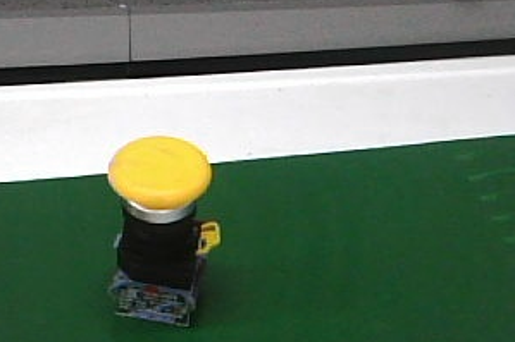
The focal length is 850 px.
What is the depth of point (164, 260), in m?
0.34
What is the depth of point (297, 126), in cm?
57.7
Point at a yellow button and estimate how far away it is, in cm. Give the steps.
Location: (161, 172)
Edge pixels: (109, 172), (210, 172)
Size in the image = 210 - 109 = 101 px
Physical size ≈ 3.8 cm
Distance = focal length · physical size / size in the image = 850 · 3.8 / 101 = 32.0 cm
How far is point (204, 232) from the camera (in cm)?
35.0
